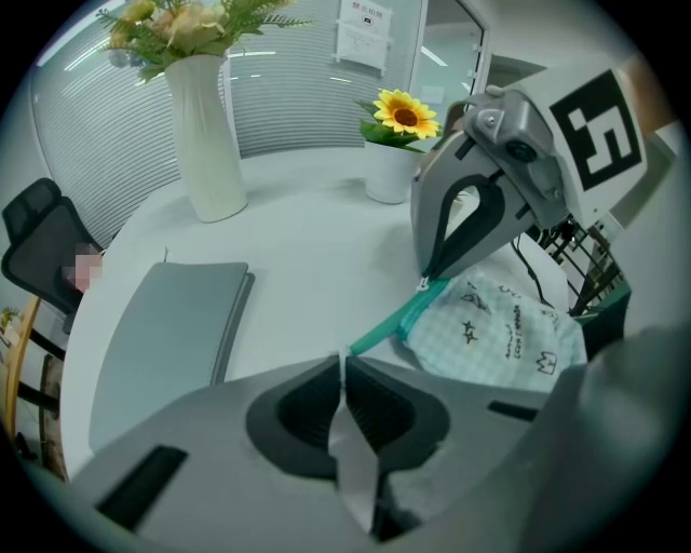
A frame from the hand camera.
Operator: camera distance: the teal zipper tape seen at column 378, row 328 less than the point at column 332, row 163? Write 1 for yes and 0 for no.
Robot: 1
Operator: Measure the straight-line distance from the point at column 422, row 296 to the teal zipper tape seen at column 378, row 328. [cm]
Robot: 4.8 centimetres
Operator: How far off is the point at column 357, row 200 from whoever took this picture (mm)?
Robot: 279 millimetres
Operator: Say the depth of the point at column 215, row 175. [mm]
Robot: 173 millimetres
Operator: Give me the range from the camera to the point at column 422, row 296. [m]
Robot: 0.129 metres
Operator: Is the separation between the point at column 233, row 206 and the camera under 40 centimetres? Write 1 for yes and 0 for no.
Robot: 1
